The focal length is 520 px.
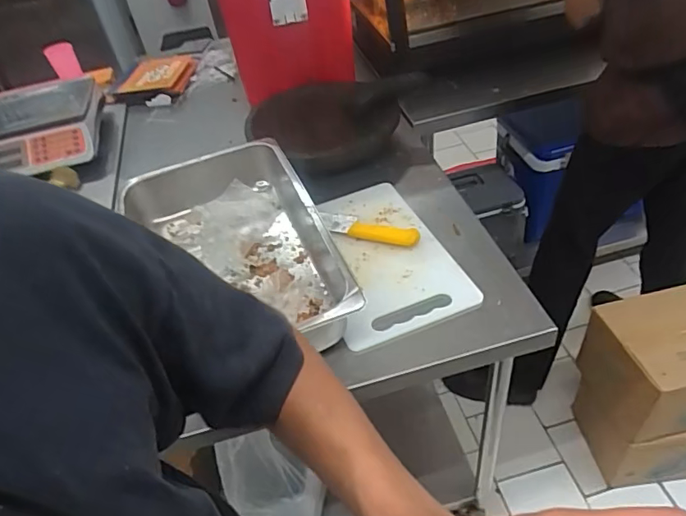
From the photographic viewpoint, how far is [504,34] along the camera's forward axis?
48.08 inches

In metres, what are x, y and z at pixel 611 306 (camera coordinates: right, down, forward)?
(0.649, 0.116, 1.251)

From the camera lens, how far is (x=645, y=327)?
1173 millimetres

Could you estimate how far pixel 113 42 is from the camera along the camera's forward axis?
7.126ft

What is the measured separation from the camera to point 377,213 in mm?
967

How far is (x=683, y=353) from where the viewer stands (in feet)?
3.626

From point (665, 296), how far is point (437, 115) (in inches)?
26.98

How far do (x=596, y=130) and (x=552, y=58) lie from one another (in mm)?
274

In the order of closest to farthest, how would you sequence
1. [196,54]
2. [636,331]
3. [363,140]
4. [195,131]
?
1. [363,140]
2. [636,331]
3. [195,131]
4. [196,54]

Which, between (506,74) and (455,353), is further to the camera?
(506,74)

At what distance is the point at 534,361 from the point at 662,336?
0.511m

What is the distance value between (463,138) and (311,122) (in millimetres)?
1414

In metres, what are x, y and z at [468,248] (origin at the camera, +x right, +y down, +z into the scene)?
(0.221, -0.017, 0.915)

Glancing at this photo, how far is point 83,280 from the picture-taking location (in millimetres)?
213

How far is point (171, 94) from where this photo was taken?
52.90 inches

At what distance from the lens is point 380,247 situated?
90.2 centimetres

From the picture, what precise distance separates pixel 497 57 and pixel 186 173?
0.771 meters

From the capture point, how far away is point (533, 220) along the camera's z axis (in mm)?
1603

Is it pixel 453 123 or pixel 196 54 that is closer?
pixel 453 123

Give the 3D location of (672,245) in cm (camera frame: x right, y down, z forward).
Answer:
(82.4, -3.2, 129.6)

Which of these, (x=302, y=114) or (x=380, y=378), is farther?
(x=302, y=114)

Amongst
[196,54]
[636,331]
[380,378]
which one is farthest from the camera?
[196,54]

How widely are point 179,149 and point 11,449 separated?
126.9 cm
